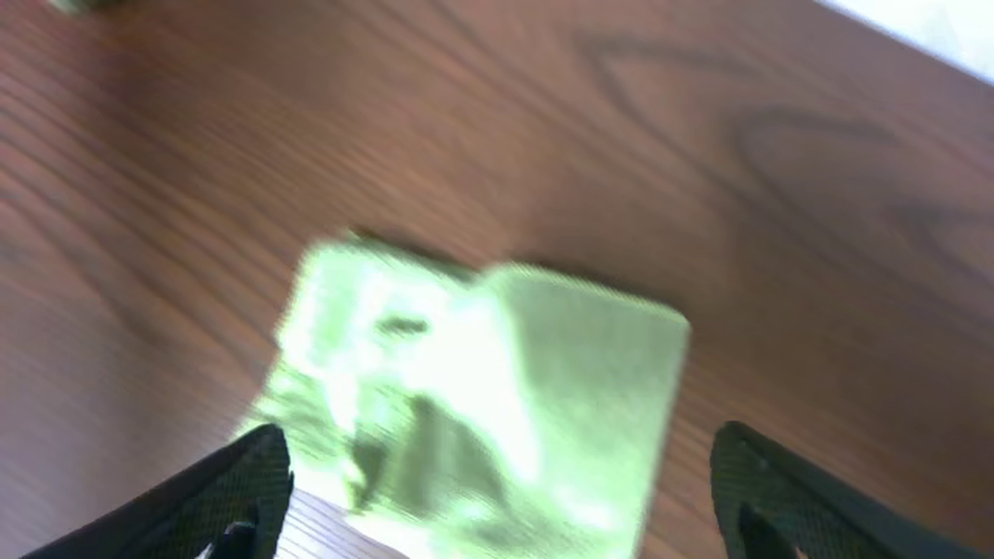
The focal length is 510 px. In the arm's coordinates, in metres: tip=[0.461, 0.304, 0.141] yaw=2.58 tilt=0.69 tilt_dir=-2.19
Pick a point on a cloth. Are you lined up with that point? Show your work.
Cloth: pixel (468, 396)
Going straight down, the gripper lands at: (480, 434)
Error right in the picture ≈ -0.005 m
Error up in the picture ≈ 0.016 m
Picture right, in the arm's axes = (cos(yaw), sin(yaw)) = (cos(2.58), sin(2.58)) = (-0.846, 0.533)
Picture up, in the arm's axes = (-sin(yaw), cos(yaw)) = (-0.533, -0.846)
Move = error right × picture right + error up × picture up = -0.005 × (-0.846, 0.533) + 0.016 × (-0.533, -0.846) = (-0.004, -0.016) m
Target = tip + move = (0.461, 0.304) + (-0.004, -0.016) = (0.457, 0.288) m
Length of the move = √((-0.004)² + (-0.016)²) = 0.016 m
Lined up (within 0.02 m)? 0.016 < 0.02, so yes
